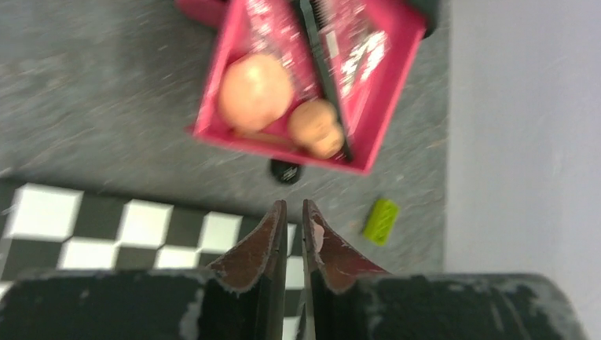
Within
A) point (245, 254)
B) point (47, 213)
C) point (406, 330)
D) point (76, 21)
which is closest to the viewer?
point (406, 330)

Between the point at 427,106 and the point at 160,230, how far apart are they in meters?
0.48

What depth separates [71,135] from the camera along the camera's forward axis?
28.4 cm

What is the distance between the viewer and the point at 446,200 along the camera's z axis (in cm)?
65.8

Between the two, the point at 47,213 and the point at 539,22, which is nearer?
the point at 47,213

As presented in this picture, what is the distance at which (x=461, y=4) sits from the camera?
2.107 feet

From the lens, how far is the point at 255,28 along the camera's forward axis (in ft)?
0.80

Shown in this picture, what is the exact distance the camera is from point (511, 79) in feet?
1.93

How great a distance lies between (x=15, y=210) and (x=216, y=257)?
0.16 meters

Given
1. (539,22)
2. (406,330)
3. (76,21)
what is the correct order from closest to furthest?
(406,330) < (76,21) < (539,22)

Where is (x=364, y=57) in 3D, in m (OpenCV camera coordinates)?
(0.057, -0.100, 0.301)

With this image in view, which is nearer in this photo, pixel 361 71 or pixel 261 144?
pixel 261 144

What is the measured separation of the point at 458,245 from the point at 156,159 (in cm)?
59.4

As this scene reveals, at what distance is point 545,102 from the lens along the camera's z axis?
0.55 m

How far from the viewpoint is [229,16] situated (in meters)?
0.21

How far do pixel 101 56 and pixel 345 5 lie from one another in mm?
214

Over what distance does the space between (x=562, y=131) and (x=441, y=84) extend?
0.663 ft

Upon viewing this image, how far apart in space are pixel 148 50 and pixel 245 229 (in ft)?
0.65

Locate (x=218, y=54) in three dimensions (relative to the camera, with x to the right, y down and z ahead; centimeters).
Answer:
(-5.2, -7.4, 21.6)

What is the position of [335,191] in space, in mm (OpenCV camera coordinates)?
(48, 29, 475)

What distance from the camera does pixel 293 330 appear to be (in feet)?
1.32

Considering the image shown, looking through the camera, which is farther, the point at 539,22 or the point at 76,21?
the point at 539,22

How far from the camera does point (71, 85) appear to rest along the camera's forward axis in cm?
28.1
